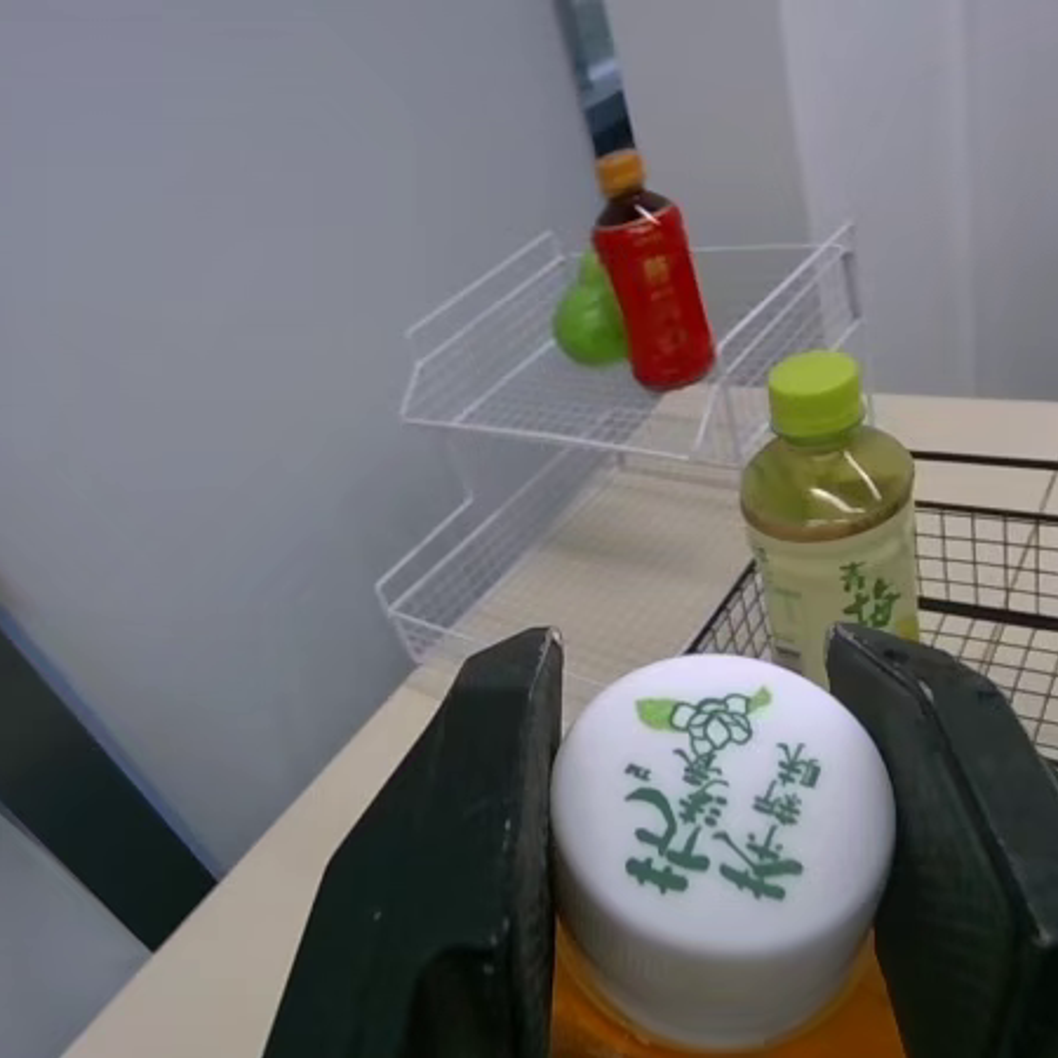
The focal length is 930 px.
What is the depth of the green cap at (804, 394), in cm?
29.6
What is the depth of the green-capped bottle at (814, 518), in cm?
31.2
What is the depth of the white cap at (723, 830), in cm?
7.6
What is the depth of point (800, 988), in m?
0.075
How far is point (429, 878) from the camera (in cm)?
6.1
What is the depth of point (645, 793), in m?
0.077
